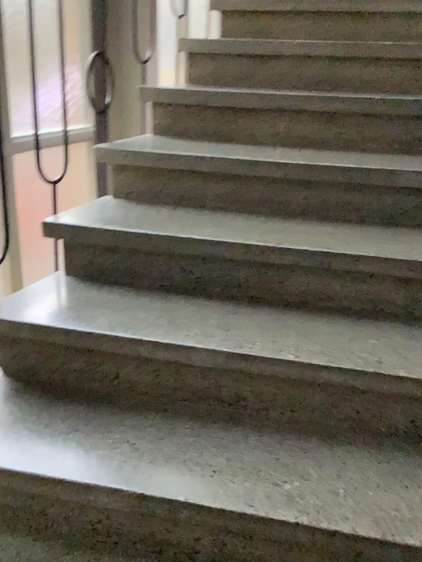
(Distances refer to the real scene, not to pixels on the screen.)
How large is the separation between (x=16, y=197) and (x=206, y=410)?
1107mm

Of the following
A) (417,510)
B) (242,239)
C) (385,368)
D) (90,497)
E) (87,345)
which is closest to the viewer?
(417,510)

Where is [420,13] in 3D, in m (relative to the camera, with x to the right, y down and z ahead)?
(0.78, -1.00, 2.55)

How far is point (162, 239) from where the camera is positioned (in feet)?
5.73

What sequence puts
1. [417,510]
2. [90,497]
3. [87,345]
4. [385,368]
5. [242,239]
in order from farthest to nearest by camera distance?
[242,239] → [87,345] → [385,368] → [90,497] → [417,510]

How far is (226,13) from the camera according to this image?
286 centimetres

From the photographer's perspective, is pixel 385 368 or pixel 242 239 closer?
pixel 385 368

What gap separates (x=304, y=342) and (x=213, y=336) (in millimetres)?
199

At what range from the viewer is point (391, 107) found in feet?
7.16

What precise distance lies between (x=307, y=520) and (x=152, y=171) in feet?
4.00

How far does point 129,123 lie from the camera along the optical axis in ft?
7.25

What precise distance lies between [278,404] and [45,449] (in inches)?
19.1

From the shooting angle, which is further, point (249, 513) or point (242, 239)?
point (242, 239)

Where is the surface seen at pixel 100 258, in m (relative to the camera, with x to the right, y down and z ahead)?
(-0.29, -0.06, 1.82)

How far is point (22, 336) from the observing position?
5.25ft

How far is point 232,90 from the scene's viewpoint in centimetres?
232

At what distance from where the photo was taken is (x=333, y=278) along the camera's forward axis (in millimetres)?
1663

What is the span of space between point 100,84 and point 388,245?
1044mm

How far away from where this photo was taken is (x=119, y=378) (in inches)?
61.2

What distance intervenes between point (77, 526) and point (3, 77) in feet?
3.52

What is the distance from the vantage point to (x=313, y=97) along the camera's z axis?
7.56ft

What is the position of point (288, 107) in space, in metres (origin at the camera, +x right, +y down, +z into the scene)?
(0.26, -0.58, 2.28)

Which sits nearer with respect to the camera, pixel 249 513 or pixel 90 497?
pixel 249 513
